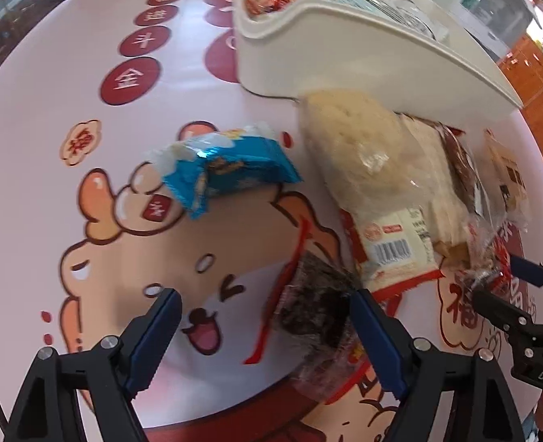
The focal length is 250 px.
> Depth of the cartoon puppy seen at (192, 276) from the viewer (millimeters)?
about 122 mm
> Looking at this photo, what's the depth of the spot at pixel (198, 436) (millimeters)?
about 94 mm
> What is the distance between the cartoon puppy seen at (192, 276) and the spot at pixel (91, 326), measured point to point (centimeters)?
about 6.8 cm
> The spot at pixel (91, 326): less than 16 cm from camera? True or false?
true
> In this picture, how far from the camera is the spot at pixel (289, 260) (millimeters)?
about 134 mm
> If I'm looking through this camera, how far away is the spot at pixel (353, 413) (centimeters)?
about 11.1 cm
